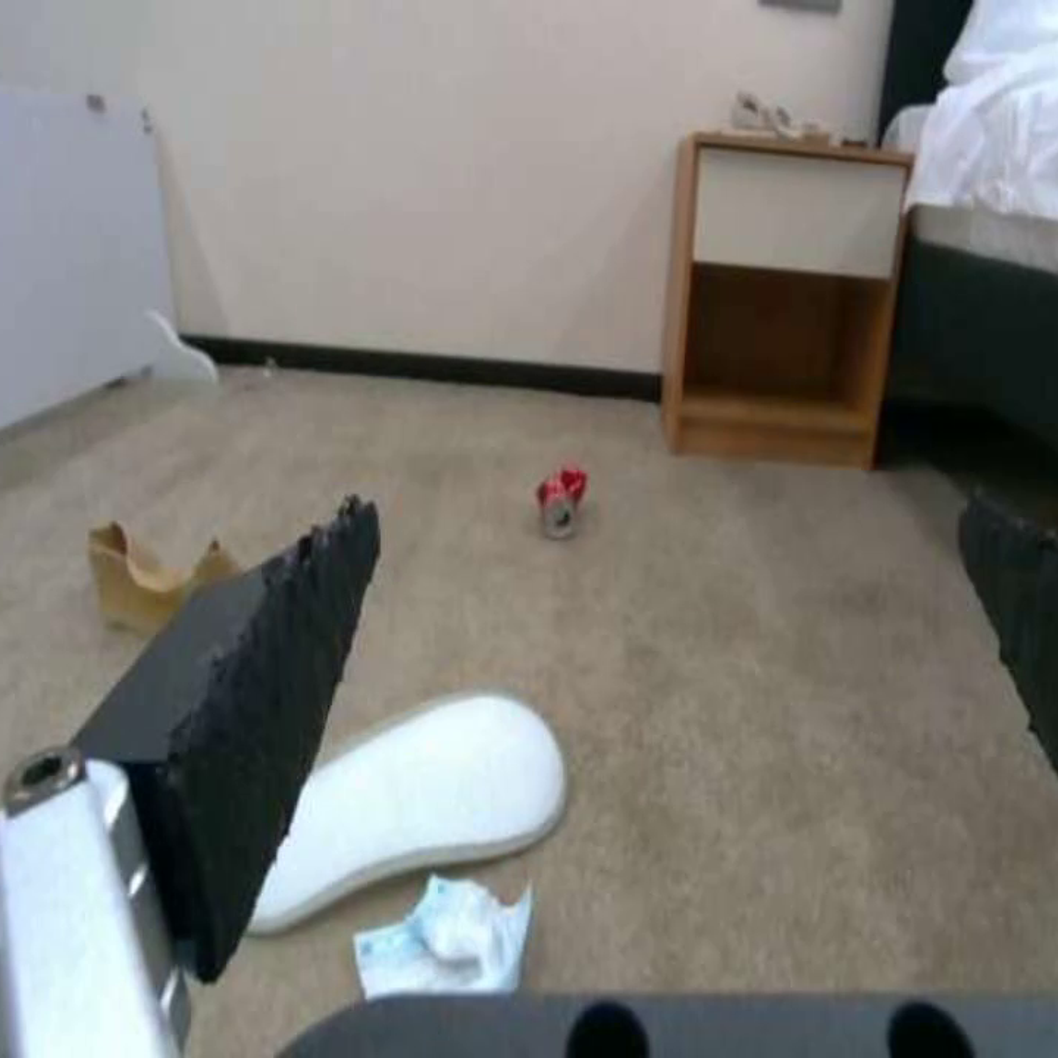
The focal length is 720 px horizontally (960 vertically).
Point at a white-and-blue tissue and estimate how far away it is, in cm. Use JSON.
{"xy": [460, 942], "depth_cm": 47.8}
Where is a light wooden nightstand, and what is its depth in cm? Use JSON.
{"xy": [788, 229], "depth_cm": 128.8}
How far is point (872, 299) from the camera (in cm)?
138.5
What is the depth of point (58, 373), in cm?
128.6
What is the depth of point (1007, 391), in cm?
102.7
